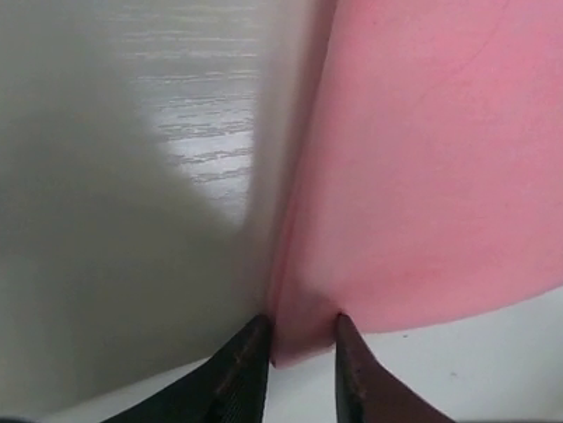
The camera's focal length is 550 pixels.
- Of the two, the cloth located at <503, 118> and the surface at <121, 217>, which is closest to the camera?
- the surface at <121, 217>
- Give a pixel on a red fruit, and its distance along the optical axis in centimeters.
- no red fruit in this image
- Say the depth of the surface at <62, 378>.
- 11.8 centimeters
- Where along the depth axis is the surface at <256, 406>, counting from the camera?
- 13.0 centimeters
